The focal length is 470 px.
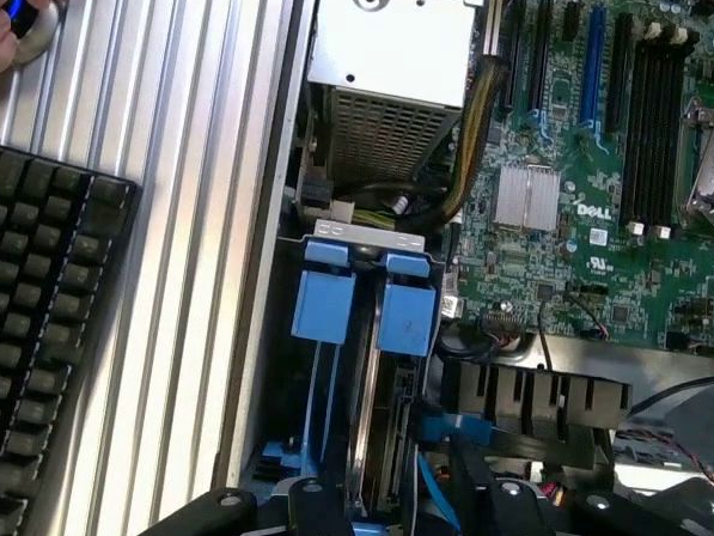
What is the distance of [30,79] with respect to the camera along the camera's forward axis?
13.14 inches

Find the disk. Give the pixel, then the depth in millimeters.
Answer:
(388, 443), 187 millimeters

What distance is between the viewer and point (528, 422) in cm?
24.7

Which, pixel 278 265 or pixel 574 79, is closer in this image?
pixel 278 265

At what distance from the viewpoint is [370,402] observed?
0.188 m

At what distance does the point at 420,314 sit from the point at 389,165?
112 mm

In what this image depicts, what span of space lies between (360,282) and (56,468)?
263 millimetres

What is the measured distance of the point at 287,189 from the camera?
0.629 feet

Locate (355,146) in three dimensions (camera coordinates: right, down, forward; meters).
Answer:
(-0.001, -0.063, 0.243)

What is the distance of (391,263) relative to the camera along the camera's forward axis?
0.181 meters

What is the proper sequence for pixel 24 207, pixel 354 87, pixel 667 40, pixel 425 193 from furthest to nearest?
pixel 667 40
pixel 24 207
pixel 425 193
pixel 354 87

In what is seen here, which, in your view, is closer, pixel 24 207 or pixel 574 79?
pixel 24 207

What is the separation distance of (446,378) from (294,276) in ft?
0.397

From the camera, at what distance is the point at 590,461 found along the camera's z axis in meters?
0.242

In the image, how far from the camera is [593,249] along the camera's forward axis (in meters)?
0.332

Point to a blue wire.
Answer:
(443, 432)

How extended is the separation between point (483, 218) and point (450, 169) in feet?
0.136

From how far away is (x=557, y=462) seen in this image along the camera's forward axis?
9.39 inches

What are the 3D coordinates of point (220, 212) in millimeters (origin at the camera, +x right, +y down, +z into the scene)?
(-98, -40, 339)
